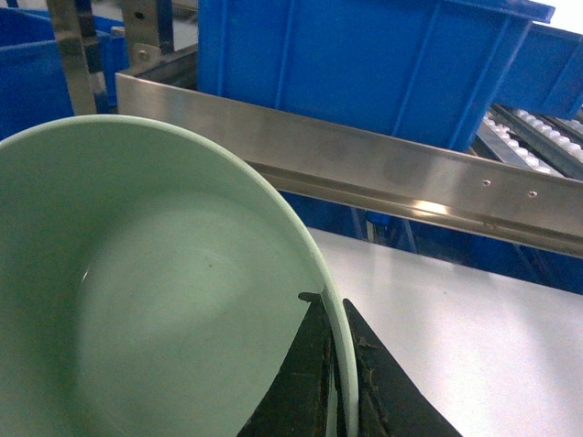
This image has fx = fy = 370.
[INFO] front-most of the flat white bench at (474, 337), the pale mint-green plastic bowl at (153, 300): pale mint-green plastic bowl
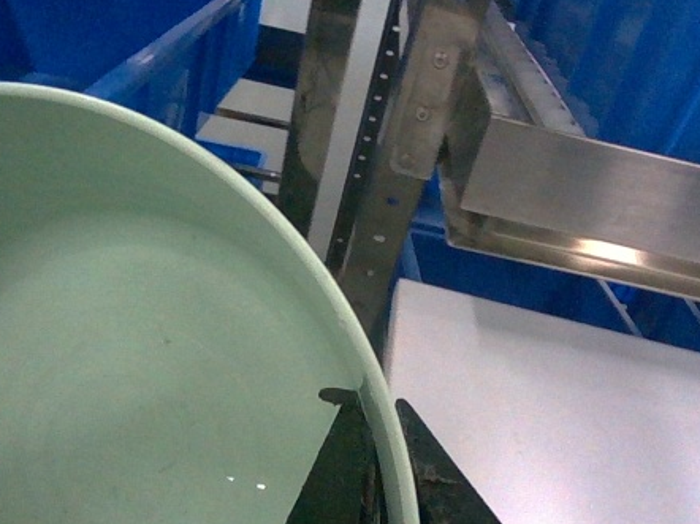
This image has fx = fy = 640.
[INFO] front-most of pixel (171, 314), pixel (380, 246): pixel (171, 314)
